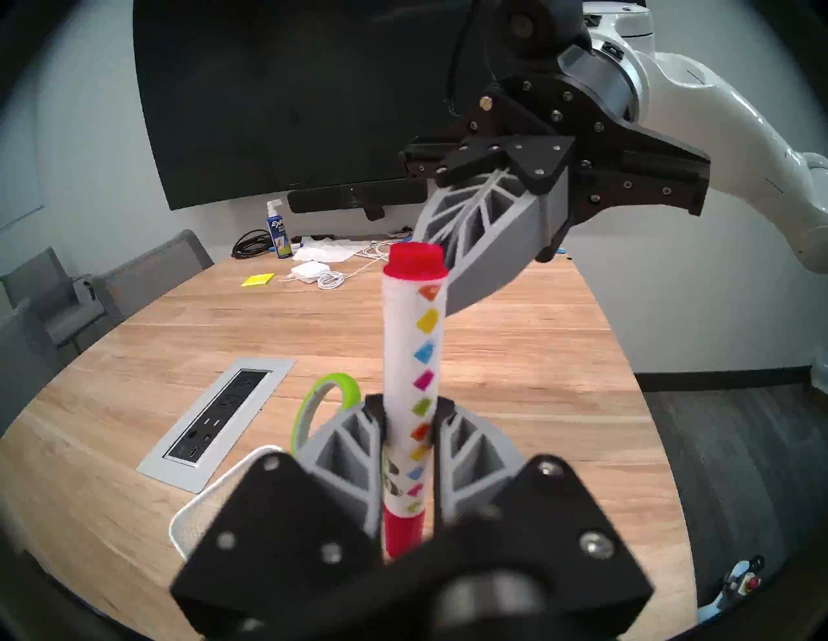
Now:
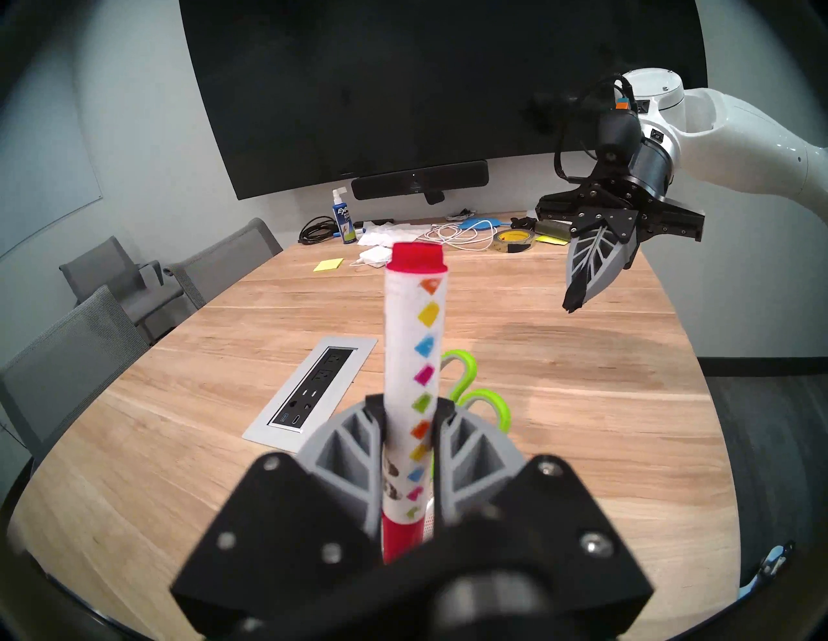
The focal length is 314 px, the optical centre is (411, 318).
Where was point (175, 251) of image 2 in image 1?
[107, 264]
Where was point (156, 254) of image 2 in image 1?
[90, 267]
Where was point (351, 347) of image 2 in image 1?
[266, 369]
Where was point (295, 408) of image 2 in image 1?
[194, 439]
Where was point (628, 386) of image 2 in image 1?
[560, 408]
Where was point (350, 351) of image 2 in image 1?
[263, 373]
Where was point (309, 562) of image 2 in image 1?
on the gripper
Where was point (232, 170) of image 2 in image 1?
[166, 179]
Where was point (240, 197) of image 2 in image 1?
[173, 207]
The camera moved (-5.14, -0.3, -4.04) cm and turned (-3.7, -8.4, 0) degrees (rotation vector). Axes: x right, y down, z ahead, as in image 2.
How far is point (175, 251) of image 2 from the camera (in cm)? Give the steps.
Same point in image 1: (107, 264)
Lens distortion: too large to triangulate
Depth by eye ≈ 175.5 cm
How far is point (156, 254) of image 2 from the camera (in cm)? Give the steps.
Same point in image 1: (90, 267)
Lens distortion: too large to triangulate
Depth by eye ≈ 183.1 cm
